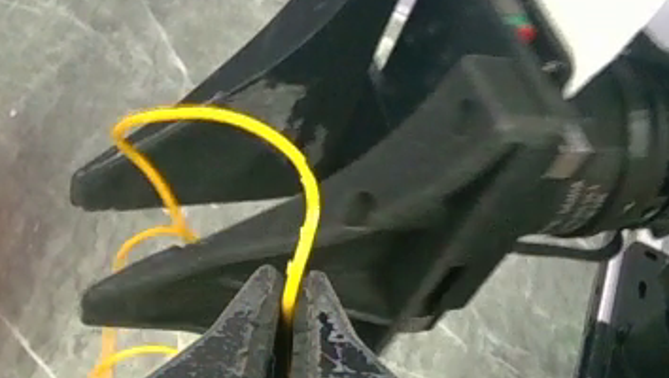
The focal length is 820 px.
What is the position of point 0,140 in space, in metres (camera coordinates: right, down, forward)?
(-0.229, -0.033, 0.556)

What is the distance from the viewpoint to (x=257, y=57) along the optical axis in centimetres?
21.7

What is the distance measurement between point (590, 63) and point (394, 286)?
0.07m

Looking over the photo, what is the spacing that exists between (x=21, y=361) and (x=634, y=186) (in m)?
0.38

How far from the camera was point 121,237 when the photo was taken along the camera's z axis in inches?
21.22

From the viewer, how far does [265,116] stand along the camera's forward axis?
0.22 meters

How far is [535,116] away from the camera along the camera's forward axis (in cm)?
16.7

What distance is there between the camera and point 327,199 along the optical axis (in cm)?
19.1

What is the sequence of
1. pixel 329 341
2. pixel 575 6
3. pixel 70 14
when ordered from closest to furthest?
pixel 329 341, pixel 575 6, pixel 70 14

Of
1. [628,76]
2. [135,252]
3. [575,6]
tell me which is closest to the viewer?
[575,6]

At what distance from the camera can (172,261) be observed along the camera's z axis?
0.655 feet

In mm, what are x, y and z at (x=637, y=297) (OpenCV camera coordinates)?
(226, 81, 609)

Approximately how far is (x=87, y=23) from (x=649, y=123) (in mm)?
512

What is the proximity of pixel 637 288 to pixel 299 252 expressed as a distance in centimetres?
49.3

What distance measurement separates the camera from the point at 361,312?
0.21m

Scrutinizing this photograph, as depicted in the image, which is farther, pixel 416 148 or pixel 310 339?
pixel 416 148

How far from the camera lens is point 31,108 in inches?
22.71

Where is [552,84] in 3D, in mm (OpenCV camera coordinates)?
(47, -23, 176)

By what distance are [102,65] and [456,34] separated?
46.9cm

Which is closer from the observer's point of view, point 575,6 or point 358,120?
point 575,6

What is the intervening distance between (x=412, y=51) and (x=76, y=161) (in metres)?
0.40

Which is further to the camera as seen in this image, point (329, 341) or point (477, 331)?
point (477, 331)

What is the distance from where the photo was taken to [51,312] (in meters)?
0.50
